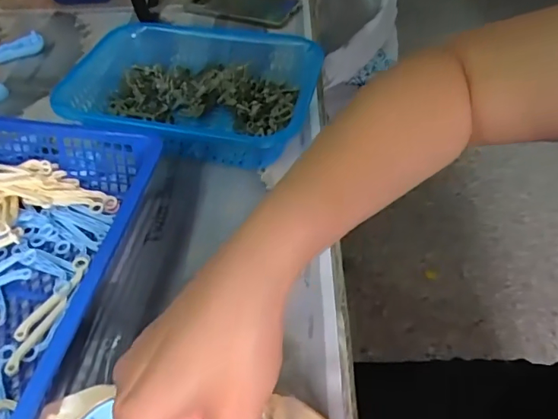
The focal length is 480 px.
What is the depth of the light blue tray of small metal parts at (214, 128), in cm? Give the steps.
Edge pixels: (73, 68), (307, 117)
Actual size: about 26.0 cm
Size in the image = sqrt((307 - 73)^2 + (117 - 68)^2) = 239 px
Depth = focal length * actual size / size in the image = 480 * 26.0 / 239 = 52.2 cm
